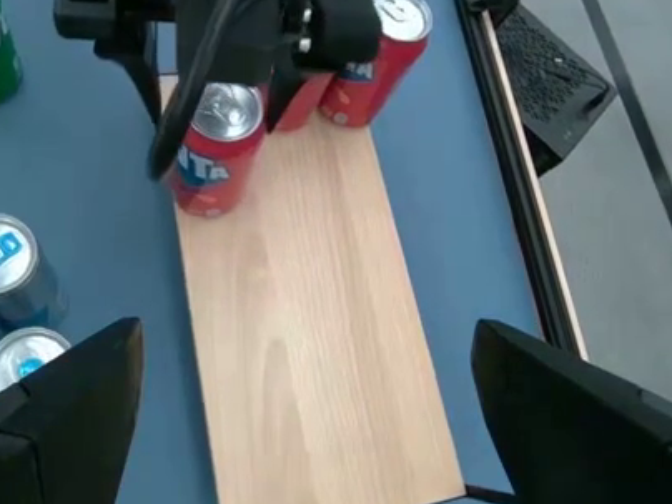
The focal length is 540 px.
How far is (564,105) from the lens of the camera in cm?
109.3

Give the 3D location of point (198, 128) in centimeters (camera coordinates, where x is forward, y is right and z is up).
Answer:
(34.3, -9.0, 8.0)

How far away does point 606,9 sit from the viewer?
2.184m

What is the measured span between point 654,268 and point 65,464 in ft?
6.665

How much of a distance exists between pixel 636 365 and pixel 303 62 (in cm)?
167.2

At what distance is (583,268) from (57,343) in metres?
1.690

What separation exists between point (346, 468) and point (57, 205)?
32.9cm

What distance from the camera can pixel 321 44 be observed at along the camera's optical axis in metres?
0.312

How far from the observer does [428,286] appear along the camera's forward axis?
1.782ft

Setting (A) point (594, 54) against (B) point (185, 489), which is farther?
(A) point (594, 54)

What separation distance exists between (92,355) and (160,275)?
39.6 centimetres

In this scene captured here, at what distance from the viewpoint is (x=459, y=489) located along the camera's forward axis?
0.441 metres

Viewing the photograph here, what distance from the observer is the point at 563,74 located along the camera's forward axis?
1.115m

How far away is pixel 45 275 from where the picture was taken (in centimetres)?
34.4

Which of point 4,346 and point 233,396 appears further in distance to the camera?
point 233,396

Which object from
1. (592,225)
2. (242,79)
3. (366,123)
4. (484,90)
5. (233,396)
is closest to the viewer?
(242,79)

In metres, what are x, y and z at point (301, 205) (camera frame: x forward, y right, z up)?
(0.477, -0.032, 0.041)

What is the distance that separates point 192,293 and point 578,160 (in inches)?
68.41

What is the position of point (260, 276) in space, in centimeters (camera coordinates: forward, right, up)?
(44.3, -6.4, -2.1)

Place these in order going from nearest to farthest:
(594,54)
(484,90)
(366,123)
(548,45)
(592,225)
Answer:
1. (366,123)
2. (484,90)
3. (548,45)
4. (592,225)
5. (594,54)

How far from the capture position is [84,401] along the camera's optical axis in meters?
0.073

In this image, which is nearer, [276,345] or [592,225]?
[276,345]

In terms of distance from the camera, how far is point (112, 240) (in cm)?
45.4
